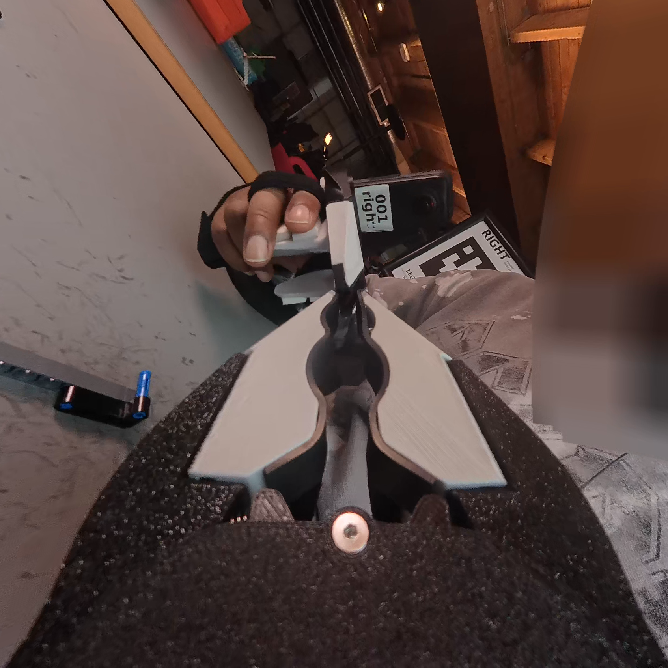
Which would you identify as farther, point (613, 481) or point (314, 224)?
point (613, 481)

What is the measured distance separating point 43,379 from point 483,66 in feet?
14.85

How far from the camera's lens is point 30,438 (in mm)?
118

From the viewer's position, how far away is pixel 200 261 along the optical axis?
0.974 feet

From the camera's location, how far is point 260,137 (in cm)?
98.7

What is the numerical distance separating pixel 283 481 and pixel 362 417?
0.871 feet

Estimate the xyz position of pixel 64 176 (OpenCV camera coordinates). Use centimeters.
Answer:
(-16.5, -9.7, 20.2)

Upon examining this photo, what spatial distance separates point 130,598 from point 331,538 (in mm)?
29

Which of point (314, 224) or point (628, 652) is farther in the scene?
point (314, 224)

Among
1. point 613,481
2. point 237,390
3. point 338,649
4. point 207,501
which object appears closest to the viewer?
point 338,649

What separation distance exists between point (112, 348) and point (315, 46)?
621.8 cm

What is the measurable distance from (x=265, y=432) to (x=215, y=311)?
0.22 meters

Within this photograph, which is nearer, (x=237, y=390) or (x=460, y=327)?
(x=237, y=390)

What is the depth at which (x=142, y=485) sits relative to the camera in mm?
64

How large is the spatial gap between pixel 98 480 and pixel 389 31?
6.64 metres

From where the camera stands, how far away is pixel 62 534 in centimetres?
11.2

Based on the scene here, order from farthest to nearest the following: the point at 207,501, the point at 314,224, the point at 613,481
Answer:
the point at 613,481, the point at 314,224, the point at 207,501

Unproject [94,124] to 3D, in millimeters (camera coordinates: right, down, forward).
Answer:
(-192, -169, 262)

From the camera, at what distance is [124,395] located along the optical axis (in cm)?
15.7

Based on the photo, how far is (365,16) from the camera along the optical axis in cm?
485.0

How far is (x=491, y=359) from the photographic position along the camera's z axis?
30.1 cm

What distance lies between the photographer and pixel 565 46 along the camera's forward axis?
2866 millimetres

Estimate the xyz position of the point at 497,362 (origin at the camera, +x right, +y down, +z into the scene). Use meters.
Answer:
(0.156, 0.028, 0.295)
